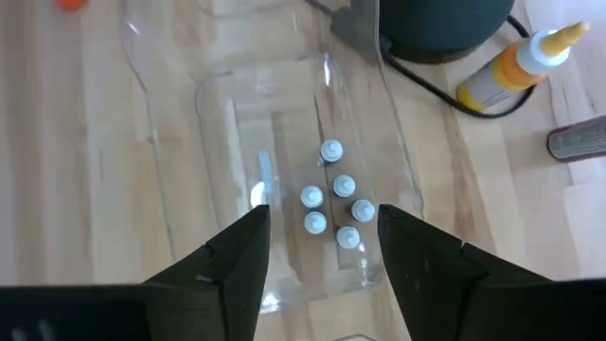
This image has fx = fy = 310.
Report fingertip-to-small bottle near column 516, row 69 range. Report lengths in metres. 0.205 m
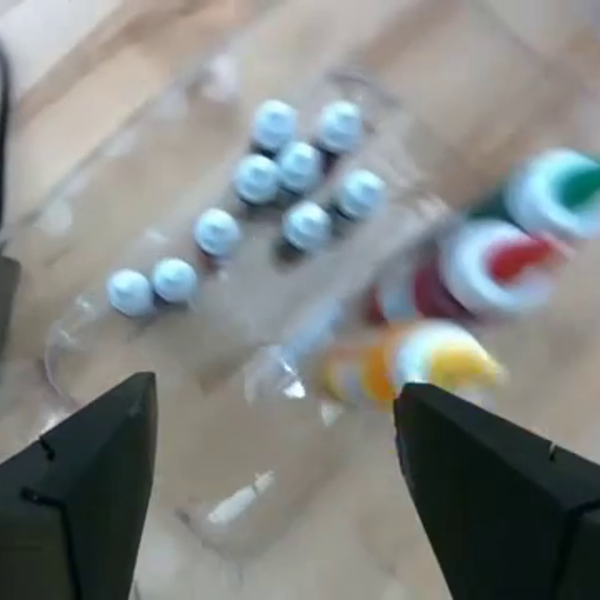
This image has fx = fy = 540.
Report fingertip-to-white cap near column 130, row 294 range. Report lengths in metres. 0.138 m
